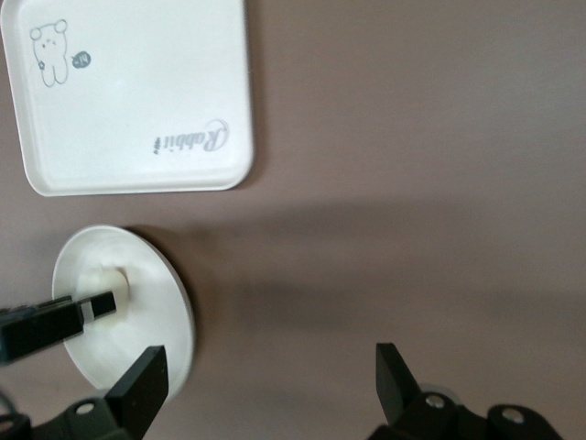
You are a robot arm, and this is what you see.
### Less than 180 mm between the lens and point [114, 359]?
no

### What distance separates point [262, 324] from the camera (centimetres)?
Estimated at 32.4 cm.

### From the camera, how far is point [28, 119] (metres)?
Point [28, 119] sits about 0.400 m away.

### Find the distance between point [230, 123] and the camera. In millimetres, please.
Maybe 303 mm.

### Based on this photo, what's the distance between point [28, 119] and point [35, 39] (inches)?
Just about 3.4 in.

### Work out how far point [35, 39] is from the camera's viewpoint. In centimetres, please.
Roughly 37.8 cm.

